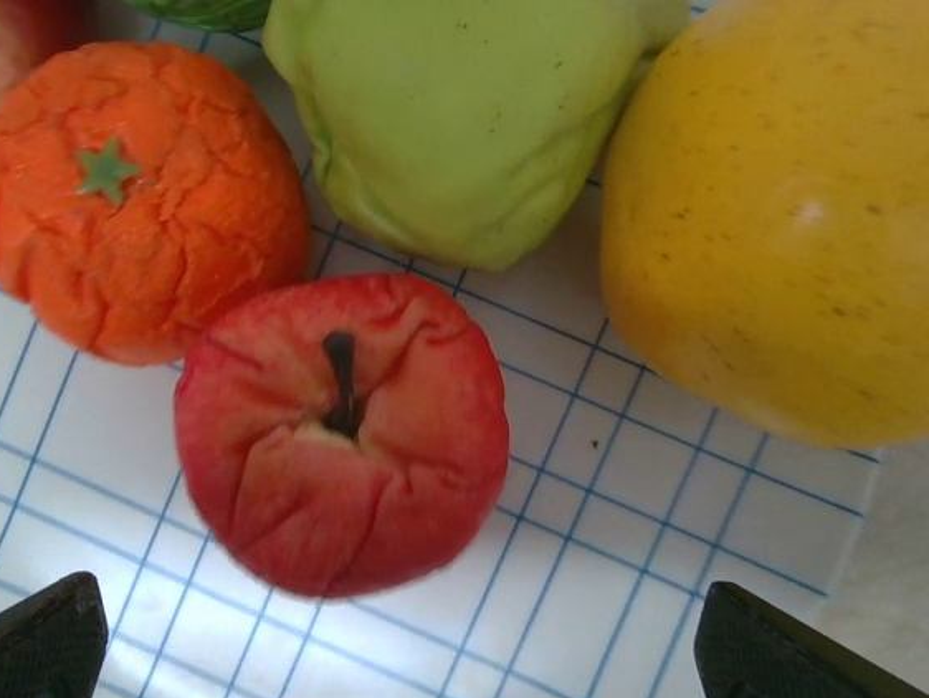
How wide do my fingers need to spread to hold the red fruit @ (339,492)?

5.2 centimeters

How long would a straight line from the yellow fruit @ (766,199) to the red fruit @ (339,492) be?

7.1 centimeters

What is the depth value of the yellow fruit @ (766,199)?

8.4 centimeters

